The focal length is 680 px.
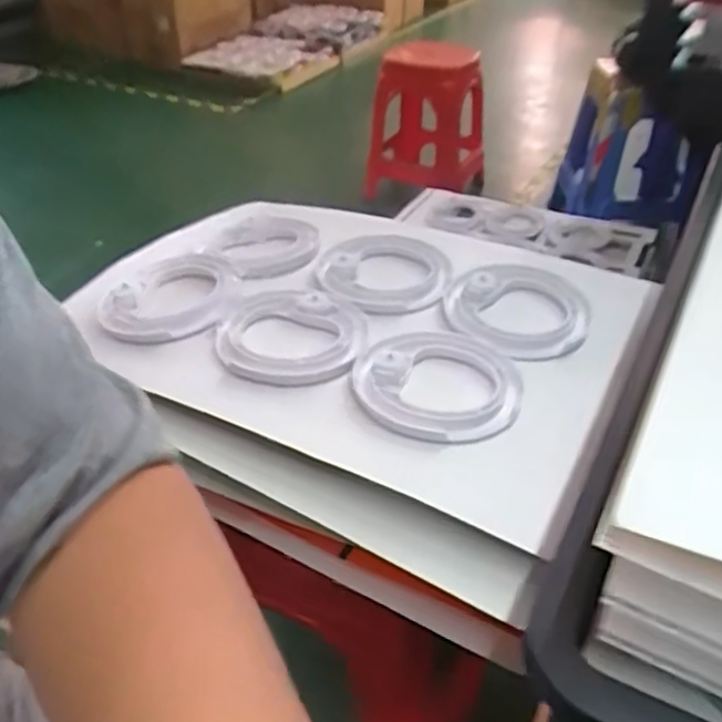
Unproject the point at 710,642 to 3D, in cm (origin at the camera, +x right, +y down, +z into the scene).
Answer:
(10.5, 8.5, 20.5)

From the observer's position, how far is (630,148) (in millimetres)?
2140

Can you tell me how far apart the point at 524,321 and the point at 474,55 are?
1.576 m

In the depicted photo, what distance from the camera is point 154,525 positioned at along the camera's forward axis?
10.55 inches

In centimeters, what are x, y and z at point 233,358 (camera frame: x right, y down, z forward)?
(-10.6, -0.2, 56.3)

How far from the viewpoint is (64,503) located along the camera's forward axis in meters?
0.268

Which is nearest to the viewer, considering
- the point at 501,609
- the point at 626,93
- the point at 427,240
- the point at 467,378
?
the point at 501,609

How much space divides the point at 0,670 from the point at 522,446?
0.383 metres

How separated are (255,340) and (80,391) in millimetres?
319

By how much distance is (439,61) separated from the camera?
1.935 meters

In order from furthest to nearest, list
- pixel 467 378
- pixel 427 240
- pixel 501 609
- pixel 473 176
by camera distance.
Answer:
pixel 473 176, pixel 427 240, pixel 467 378, pixel 501 609

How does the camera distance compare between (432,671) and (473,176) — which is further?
(473,176)

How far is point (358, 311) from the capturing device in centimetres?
63.5

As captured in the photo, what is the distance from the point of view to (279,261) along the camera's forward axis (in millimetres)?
716

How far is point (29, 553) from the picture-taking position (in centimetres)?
26.4

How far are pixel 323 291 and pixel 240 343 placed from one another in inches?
4.47

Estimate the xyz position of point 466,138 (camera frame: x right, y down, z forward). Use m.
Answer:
(0.339, -0.711, 2.186)

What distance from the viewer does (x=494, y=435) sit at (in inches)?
19.98

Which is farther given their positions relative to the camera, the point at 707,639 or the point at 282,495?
the point at 282,495

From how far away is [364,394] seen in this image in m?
0.530

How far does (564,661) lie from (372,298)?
459mm

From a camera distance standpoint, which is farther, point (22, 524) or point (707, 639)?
point (22, 524)
